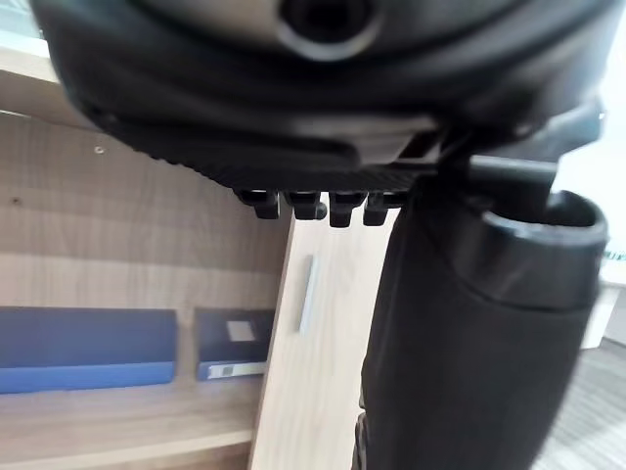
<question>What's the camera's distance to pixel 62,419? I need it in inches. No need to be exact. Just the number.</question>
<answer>14</answer>
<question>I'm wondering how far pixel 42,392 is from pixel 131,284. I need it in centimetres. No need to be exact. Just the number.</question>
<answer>23</answer>
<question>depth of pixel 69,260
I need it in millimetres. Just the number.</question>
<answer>531</answer>
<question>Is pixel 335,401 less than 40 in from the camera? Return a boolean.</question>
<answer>true</answer>
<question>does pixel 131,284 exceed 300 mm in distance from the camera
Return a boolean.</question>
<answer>true</answer>
